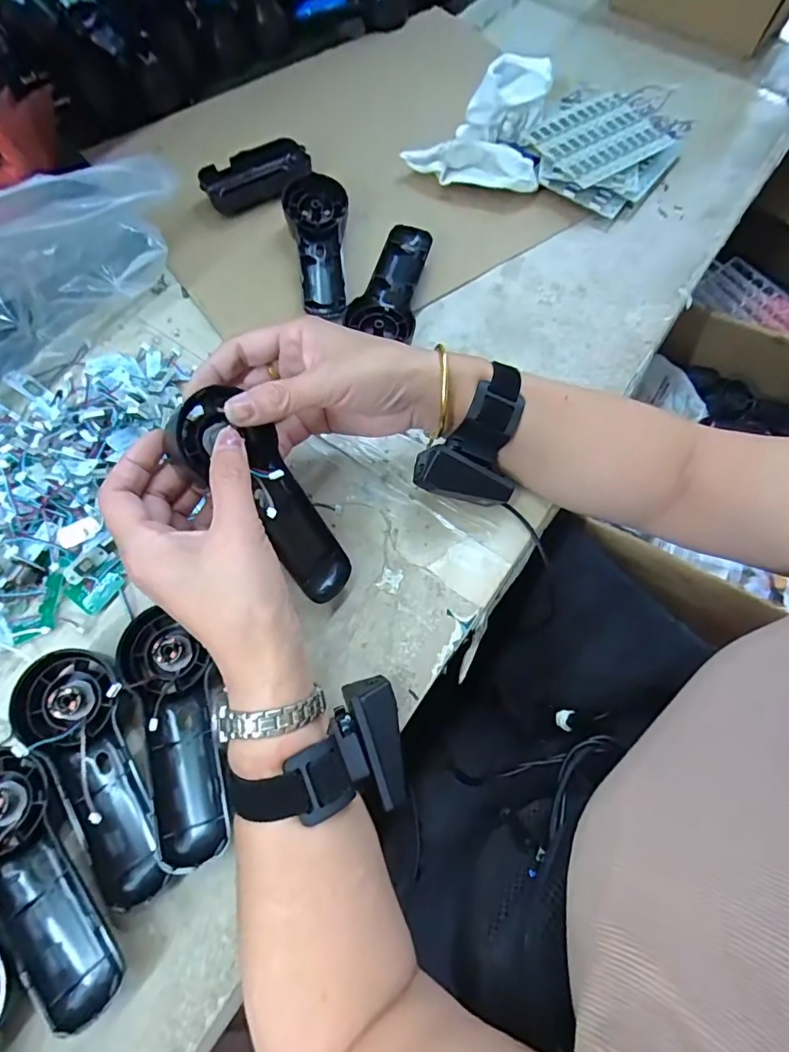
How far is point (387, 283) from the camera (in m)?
0.45
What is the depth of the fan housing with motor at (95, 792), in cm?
30.3
